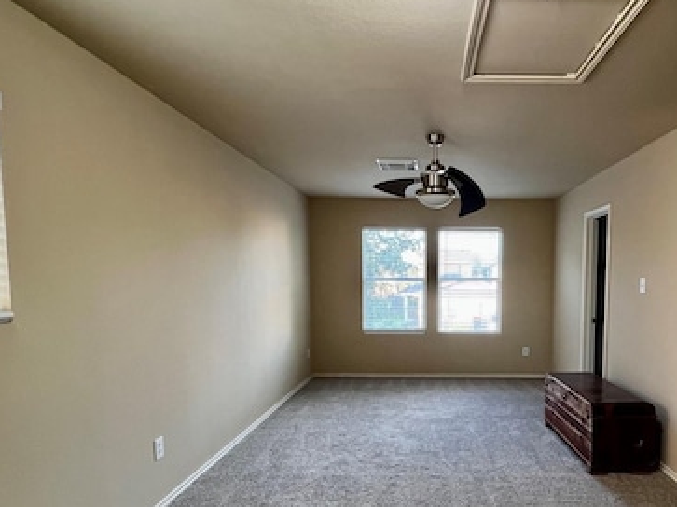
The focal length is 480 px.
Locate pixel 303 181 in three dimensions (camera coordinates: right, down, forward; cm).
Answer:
(-31, -74, 553)

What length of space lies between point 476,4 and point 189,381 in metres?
2.72

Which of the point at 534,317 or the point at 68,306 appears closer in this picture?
the point at 68,306

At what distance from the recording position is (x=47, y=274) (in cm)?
222

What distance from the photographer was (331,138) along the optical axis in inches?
148

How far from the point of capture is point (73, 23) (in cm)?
232

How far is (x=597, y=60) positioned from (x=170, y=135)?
2.43 m

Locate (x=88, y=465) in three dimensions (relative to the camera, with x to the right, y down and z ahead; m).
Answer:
(-1.12, 1.00, 2.37)

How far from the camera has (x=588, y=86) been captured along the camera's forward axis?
2.44 meters

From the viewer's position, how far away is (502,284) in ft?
20.6

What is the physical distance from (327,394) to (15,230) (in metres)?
4.04

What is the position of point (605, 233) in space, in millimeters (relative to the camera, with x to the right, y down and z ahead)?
(2926, -216, 4822)

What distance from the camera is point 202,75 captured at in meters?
2.74

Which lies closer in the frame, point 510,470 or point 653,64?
point 653,64

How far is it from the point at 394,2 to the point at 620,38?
3.14 feet

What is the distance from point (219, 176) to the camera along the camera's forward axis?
389cm

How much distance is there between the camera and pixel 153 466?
112 inches

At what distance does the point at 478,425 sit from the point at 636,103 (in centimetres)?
293

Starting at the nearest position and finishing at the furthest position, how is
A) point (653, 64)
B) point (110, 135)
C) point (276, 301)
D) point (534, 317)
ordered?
point (653, 64)
point (110, 135)
point (276, 301)
point (534, 317)

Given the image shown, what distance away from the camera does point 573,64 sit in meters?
2.20

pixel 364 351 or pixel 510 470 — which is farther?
pixel 364 351

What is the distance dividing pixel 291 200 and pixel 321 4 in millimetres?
3932

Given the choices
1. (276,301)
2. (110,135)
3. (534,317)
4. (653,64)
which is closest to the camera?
(653,64)
